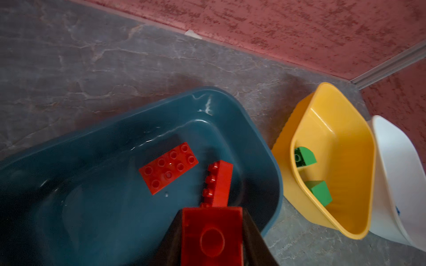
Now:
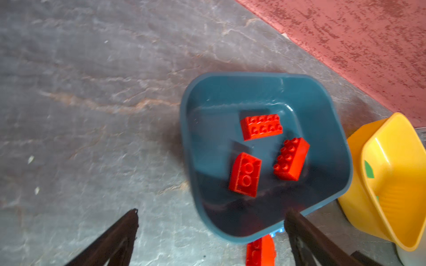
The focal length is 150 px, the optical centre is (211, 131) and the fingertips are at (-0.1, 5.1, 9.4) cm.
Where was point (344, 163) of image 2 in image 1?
[272, 174]
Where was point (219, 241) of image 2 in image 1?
out of view
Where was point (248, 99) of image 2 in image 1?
[143, 137]
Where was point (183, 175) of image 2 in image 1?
out of view
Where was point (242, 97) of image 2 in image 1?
[133, 139]
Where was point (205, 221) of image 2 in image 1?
out of view
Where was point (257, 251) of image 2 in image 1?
out of view
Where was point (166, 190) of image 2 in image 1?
out of view
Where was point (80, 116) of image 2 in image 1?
out of view
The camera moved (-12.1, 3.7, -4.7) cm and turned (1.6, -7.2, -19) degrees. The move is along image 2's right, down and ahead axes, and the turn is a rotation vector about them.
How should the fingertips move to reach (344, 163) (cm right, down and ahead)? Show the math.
Same point in image 1: (272, 174)
Lens distortion: small
With the camera's turn undone = (272, 174) rotated by (-1.6, 7.2, 19) degrees = (276, 203)
Disparity in x = 276 - 344 = -68 px
Pixels from centre = 276 - 211 = 65 px
Depth = (focal length * move right - pixels from centre * move ahead) / disparity = (150 * (-12.1) - 65 * (-4.7)) / (-68) = (-1815 - (-305.5)) / (-68) = -1509.5 / (-68) = 22.2 cm
Right of the camera ~ 19.8 cm
Down from the camera ~ 4.3 cm
Offset = (right, down, depth) - fingertips = (19.8, 4.3, 22.2) - (-0.1, 5.1, 9.4) = (19.9, -0.8, 12.8) cm
If I closed now, would that point be between the fingertips? no
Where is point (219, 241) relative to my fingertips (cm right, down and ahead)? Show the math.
Same point in image 1: out of view, so can't triangulate
Depth by eye ~ 19.2 cm
Right of the camera ~ 1.0 cm
Down from the camera ~ 13.1 cm
Offset = (right, down, depth) - fingertips = (1.0, 13.1, 19.2) - (-0.1, 5.1, 9.4) = (1.1, 8.0, 9.8) cm
If I closed now, would that point be between the fingertips? no
